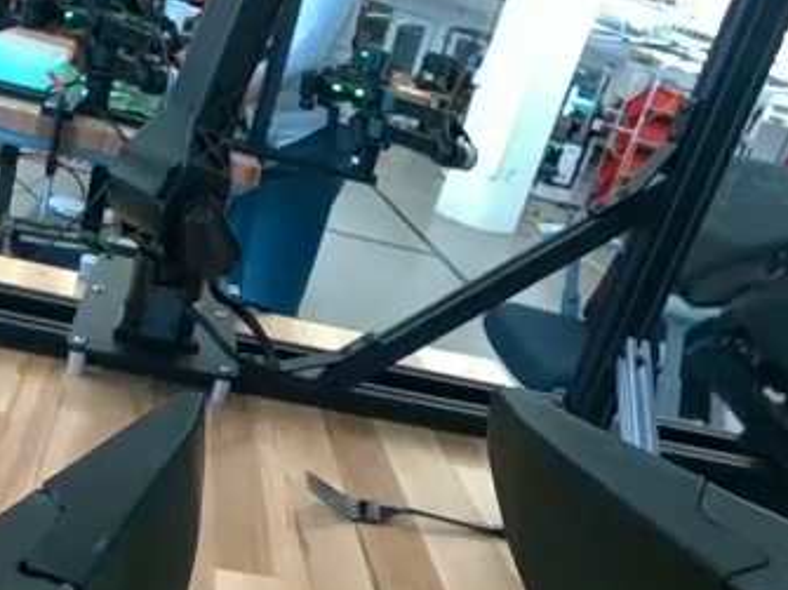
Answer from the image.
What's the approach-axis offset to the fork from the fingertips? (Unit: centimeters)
30.7 centimetres
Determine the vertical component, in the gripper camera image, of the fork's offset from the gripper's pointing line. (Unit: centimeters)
down 23.5 centimetres
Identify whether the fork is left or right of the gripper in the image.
right
